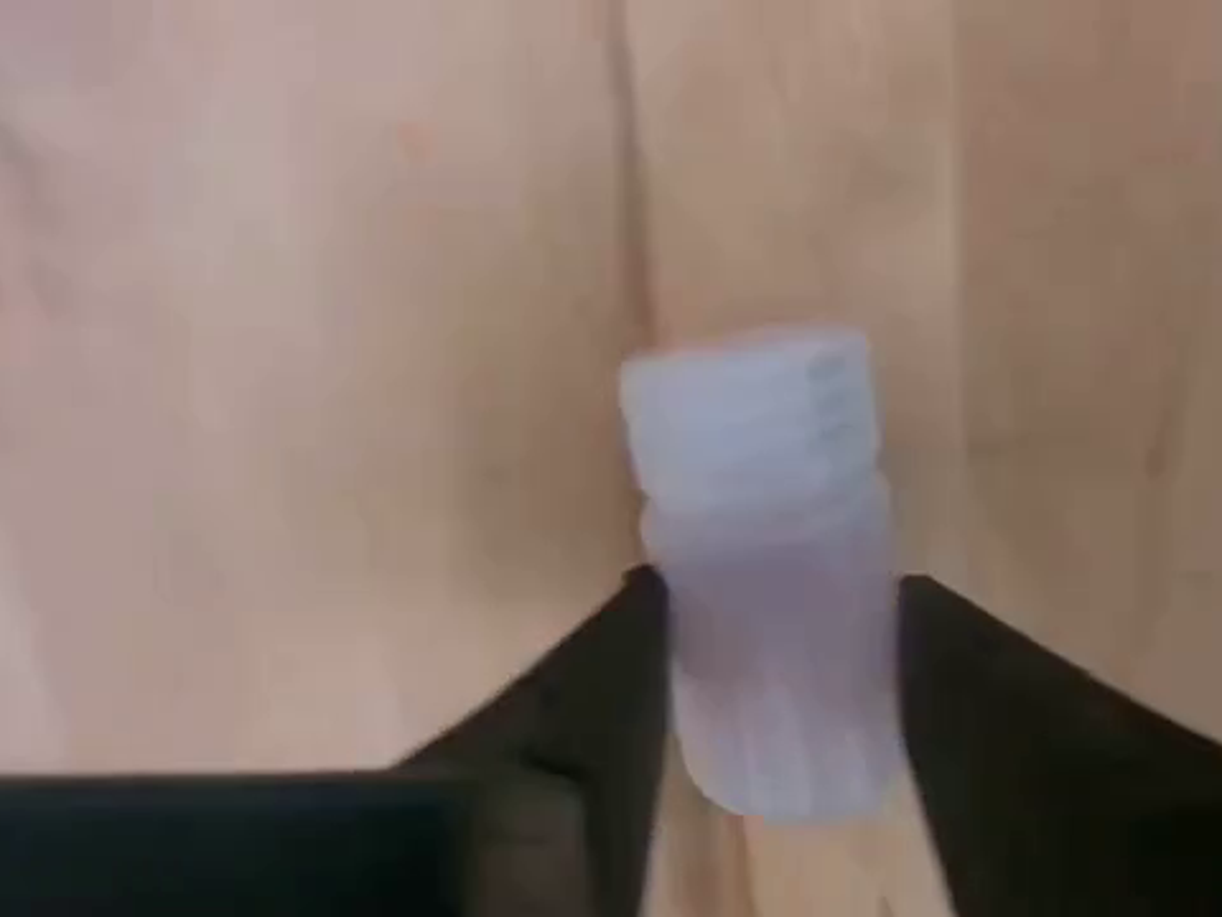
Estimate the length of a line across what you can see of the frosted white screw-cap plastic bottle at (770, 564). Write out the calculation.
Real span: about 6.5 cm
Endpoints: (740, 340), (805, 819)
Apparent span = sqrt((805 - 740)^2 + (819 - 340)^2) = 483 px
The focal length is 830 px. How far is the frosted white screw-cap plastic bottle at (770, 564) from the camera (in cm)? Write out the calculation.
Distance from the camera = focal length * real span / apparent span = 830 * 6.5 / 483 = 11.2 cm
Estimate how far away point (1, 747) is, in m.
0.118
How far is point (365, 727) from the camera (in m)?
0.125
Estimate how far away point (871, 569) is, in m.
0.107
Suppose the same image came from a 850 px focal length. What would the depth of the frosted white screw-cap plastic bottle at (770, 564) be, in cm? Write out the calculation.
Distance from the camera = focal length * real span / apparent span = 850 * 6.5 / 483 = 11.4 cm
